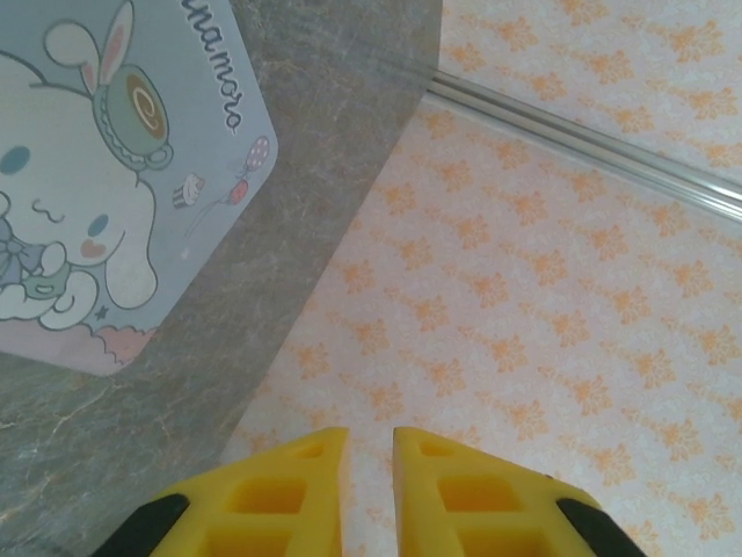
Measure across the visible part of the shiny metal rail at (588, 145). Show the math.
Physical span ≈ 3.9 cm
Edges: (584, 157), (594, 131)
Apparent span = sqrt((594 - 584)^2 + (157 - 131)^2) = 28 px
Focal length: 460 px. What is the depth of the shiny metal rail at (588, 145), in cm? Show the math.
Distance = focal length * physical span / apparent span = 460 * 3.9 / 28 = 64.1 cm
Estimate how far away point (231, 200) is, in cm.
20.5
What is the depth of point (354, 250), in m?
0.709
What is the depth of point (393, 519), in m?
0.620
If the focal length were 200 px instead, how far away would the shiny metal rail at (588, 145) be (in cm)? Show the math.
Distance = focal length * physical span / apparent span = 200 * 3.9 / 28 = 27.9 cm
